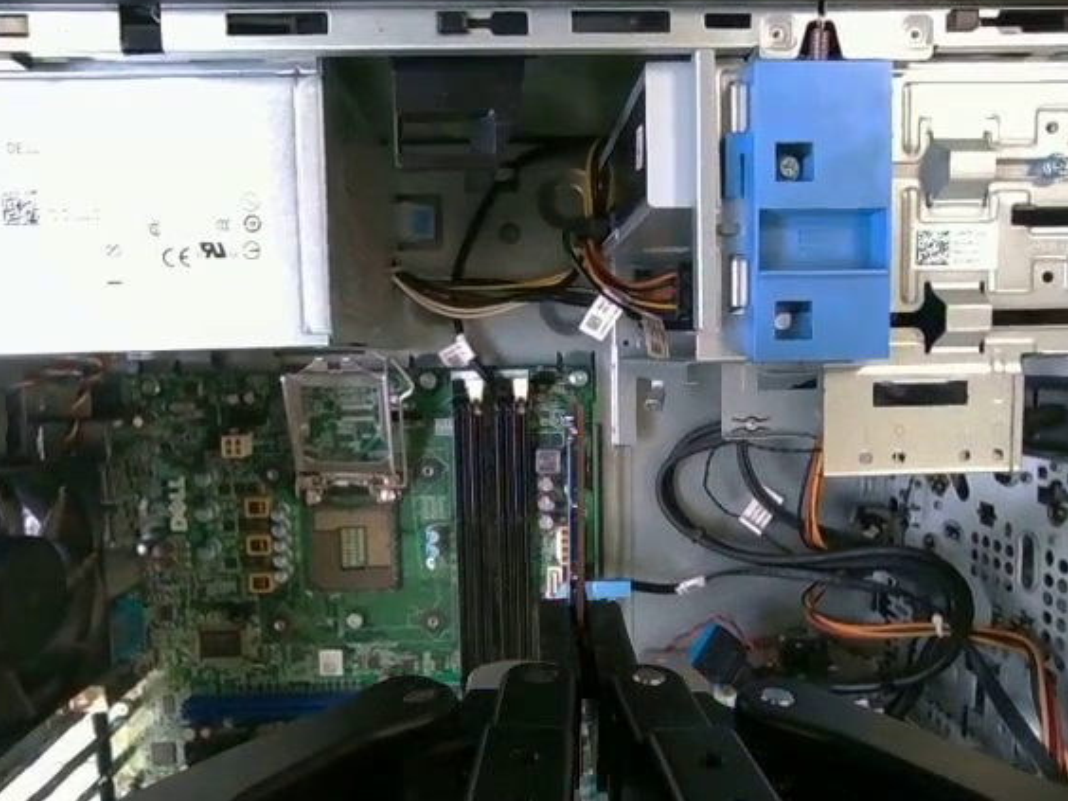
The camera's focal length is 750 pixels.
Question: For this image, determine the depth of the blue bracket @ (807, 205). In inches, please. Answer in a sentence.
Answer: The camera sees the blue bracket @ (807, 205) at a depth of 8.0 inches.

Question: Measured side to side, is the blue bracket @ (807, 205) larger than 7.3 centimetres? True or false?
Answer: False.

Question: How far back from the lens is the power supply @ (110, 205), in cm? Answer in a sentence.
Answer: In camera coordinates, the power supply @ (110, 205) has a depth of 21.0 centimetres.

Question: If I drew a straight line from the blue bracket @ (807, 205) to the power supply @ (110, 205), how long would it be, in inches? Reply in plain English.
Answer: Straight-line distance, the blue bracket @ (807, 205) to the power supply @ (110, 205): 7.7 inches.

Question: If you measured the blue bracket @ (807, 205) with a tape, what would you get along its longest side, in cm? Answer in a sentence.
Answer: Based on the photo, the length of the blue bracket @ (807, 205) is estimated at 8.1 centimetres.

